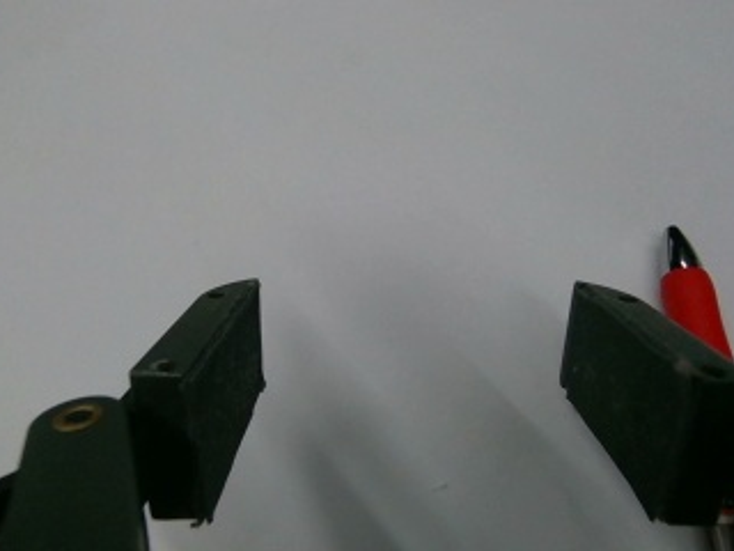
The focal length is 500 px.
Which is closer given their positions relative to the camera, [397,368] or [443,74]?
[397,368]

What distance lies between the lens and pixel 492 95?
0.584ft

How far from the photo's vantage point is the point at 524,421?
0.116 meters

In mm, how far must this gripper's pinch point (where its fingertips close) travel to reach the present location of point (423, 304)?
23

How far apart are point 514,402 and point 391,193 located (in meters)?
0.073

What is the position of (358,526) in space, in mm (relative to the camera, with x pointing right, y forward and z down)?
(-2, 106, 54)

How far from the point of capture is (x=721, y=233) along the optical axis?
140mm

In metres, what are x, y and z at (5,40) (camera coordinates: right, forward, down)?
(-0.165, 0.225, -0.108)

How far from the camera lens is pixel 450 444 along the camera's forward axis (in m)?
0.114

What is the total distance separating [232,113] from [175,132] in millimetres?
22

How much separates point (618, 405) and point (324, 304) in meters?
0.078

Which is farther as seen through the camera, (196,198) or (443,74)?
(443,74)

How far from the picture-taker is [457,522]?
10.5 centimetres

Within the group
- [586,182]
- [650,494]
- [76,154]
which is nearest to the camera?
[650,494]

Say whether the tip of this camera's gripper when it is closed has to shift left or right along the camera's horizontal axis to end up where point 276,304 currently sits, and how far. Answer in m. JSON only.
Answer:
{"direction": "left", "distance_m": 0.033}

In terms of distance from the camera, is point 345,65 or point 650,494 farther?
point 345,65

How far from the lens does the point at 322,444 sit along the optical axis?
11.6cm

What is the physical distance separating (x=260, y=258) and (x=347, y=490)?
69 millimetres

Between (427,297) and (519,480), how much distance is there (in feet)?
0.164

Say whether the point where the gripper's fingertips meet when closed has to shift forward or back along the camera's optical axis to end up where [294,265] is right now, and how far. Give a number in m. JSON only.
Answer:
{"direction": "forward", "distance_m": 0.032}

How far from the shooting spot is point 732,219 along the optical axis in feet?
0.466

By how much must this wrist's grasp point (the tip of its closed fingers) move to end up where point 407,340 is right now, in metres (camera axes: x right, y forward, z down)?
(0.002, 0.016, 0.010)

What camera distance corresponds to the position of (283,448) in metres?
0.116

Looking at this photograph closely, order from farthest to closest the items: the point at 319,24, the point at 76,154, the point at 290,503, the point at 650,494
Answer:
the point at 319,24 > the point at 76,154 > the point at 290,503 > the point at 650,494

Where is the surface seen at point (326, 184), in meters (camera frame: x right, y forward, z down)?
(-0.013, 0.160, -0.029)

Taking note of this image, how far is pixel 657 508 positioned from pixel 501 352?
0.057 m

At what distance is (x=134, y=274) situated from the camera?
147mm
